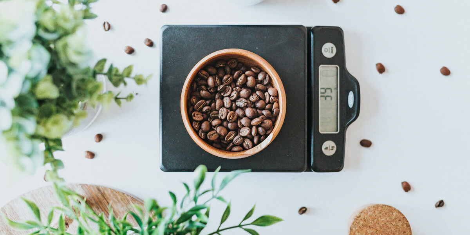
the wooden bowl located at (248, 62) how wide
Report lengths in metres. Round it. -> 0.11 m, roughly.
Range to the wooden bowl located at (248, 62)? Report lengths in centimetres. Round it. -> Maybe 42 cm.
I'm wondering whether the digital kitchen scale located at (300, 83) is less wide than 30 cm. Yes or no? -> Yes
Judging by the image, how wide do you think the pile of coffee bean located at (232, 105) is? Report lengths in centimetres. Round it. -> It's about 10 cm across.
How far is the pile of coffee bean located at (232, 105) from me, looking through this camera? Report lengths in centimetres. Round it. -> Roughly 41 cm from the viewpoint.
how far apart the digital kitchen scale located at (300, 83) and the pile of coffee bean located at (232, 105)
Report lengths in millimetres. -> The distance is about 86 mm.
